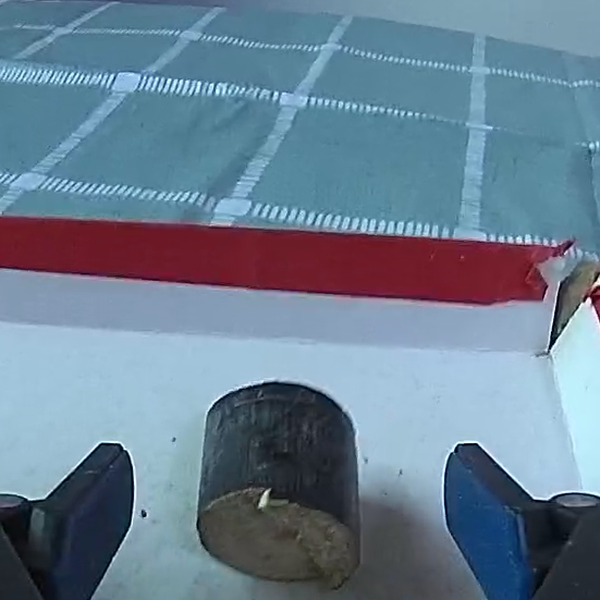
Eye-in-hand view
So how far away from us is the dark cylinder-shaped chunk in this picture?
About 15.4 cm.
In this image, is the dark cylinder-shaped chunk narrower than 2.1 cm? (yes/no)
no
